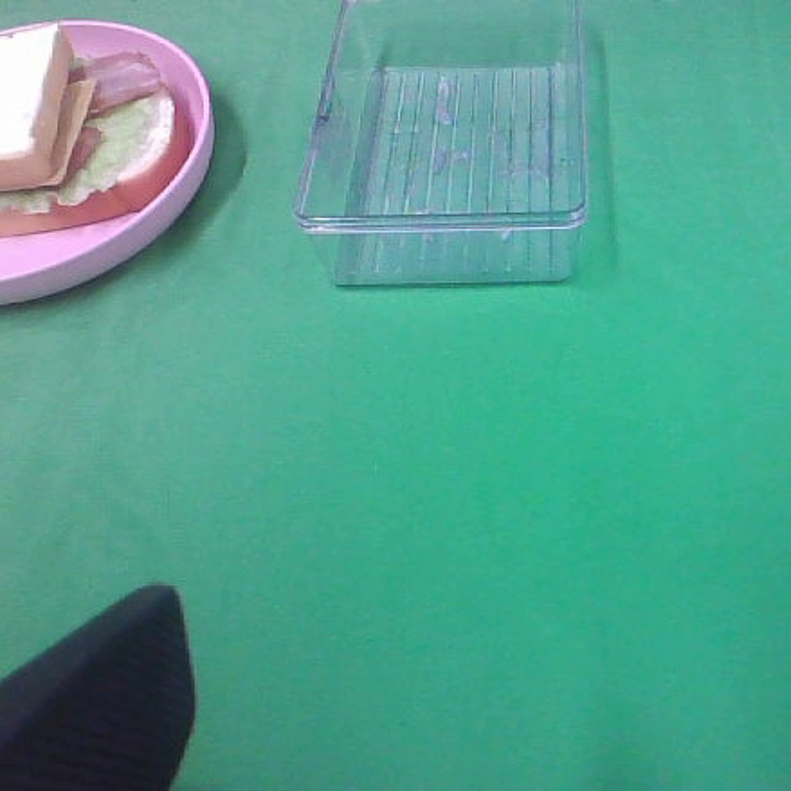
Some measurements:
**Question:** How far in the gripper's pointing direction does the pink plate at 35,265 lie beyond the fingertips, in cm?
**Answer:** about 34.7cm

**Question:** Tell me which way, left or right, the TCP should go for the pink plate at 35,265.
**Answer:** left

